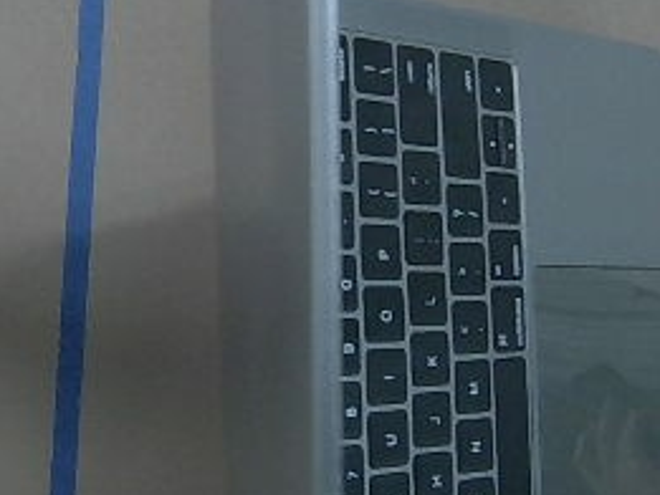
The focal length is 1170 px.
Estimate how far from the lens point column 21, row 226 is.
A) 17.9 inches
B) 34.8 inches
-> A) 17.9 inches
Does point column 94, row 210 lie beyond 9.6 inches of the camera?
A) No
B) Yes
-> B) Yes
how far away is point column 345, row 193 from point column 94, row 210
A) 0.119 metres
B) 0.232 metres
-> A) 0.119 metres
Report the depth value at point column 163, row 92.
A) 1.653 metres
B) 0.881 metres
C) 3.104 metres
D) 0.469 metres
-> D) 0.469 metres
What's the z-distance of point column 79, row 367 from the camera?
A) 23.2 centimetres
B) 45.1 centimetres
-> B) 45.1 centimetres
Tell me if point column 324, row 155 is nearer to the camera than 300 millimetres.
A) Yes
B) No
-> A) Yes
